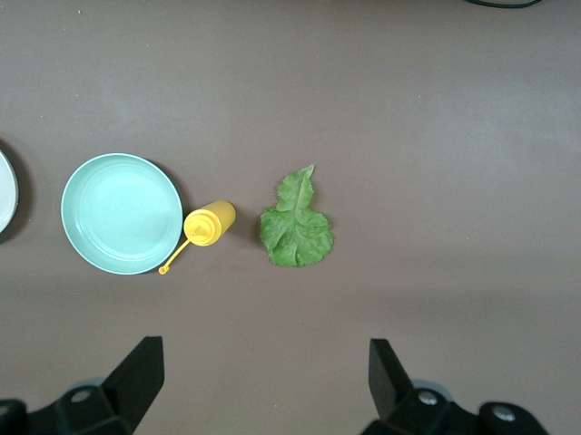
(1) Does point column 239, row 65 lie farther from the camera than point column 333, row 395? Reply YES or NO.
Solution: NO
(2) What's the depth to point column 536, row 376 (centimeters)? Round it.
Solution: 62 centimetres
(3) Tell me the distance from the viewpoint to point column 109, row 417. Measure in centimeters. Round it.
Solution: 10 centimetres
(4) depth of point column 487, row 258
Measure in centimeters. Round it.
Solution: 59 centimetres
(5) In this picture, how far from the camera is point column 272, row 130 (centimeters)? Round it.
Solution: 56 centimetres
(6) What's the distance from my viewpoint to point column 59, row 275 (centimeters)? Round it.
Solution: 61 centimetres
